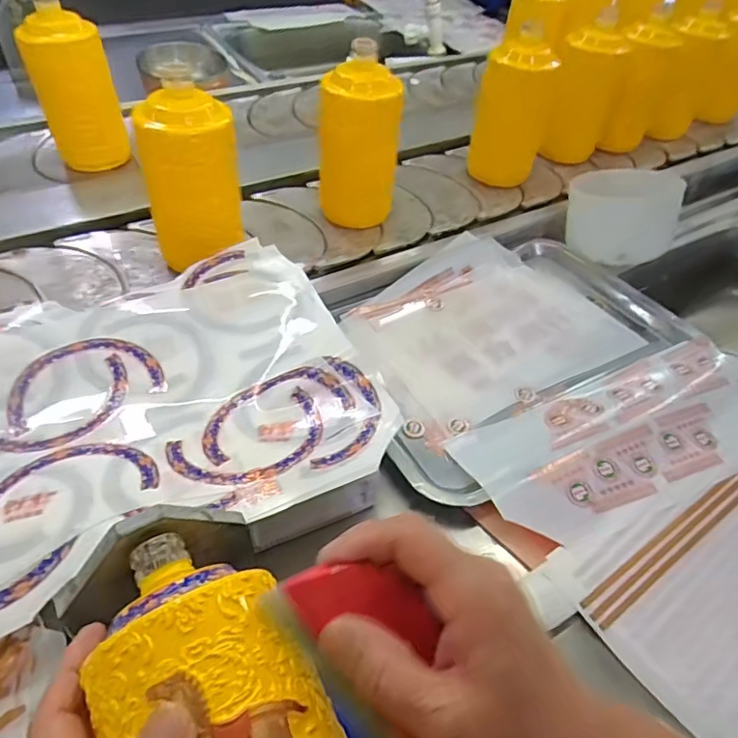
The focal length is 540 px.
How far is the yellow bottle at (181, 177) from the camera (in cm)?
52.9
